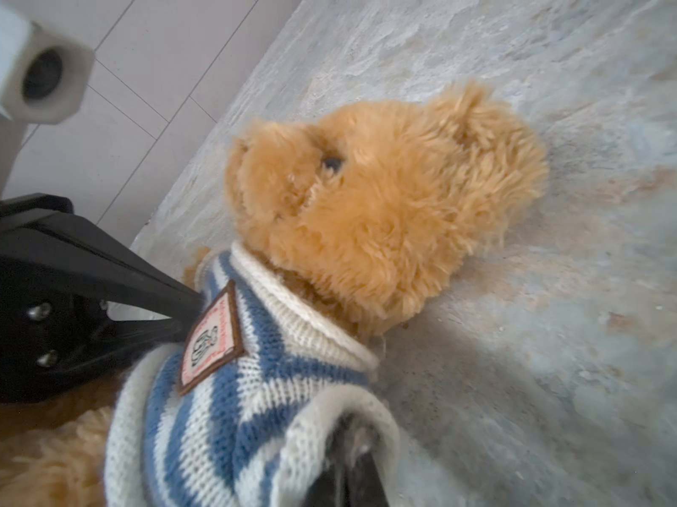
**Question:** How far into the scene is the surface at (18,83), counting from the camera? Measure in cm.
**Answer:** approx. 9.5 centimeters

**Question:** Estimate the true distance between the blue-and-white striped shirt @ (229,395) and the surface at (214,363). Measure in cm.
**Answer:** approx. 1.4 centimeters

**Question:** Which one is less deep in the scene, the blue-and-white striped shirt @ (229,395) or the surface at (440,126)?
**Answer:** the blue-and-white striped shirt @ (229,395)

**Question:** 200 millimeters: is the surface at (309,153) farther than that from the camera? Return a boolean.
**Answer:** false

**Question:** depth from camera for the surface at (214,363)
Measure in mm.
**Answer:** approx. 91 millimeters

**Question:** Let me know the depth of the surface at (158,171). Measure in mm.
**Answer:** approx. 545 millimeters

